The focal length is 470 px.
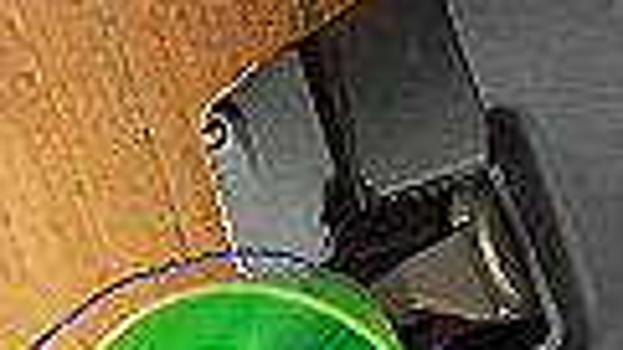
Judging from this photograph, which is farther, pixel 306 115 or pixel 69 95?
pixel 69 95

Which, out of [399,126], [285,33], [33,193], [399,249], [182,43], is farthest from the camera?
[33,193]

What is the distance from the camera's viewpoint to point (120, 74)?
1.27 m

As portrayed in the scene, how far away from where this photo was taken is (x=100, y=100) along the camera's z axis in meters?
1.35

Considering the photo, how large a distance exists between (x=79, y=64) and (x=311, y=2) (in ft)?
2.74

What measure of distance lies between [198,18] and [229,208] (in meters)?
0.55

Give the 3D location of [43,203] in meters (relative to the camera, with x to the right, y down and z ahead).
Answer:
(-0.952, 0.104, 1.719)

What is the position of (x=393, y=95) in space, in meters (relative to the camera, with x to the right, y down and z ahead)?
(0.095, -0.092, 0.536)

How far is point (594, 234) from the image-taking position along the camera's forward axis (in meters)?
0.38

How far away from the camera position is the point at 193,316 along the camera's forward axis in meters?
0.15

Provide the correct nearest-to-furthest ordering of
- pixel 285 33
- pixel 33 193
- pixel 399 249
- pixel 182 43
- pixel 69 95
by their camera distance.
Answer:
pixel 399 249
pixel 285 33
pixel 182 43
pixel 69 95
pixel 33 193

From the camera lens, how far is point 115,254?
1485 mm

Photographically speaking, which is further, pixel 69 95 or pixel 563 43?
pixel 69 95

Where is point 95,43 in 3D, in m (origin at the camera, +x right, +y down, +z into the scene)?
(-0.580, -0.354, 1.310)

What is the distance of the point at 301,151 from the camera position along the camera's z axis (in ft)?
1.94

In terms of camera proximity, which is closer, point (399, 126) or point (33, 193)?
point (399, 126)

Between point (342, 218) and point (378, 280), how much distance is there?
248 millimetres

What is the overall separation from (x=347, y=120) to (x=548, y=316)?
31.5cm

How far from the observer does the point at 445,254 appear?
0.34 metres

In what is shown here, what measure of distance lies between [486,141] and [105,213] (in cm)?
130.5

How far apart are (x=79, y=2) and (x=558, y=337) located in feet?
4.57

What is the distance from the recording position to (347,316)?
4.92 inches

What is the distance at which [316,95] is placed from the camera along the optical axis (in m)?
0.58
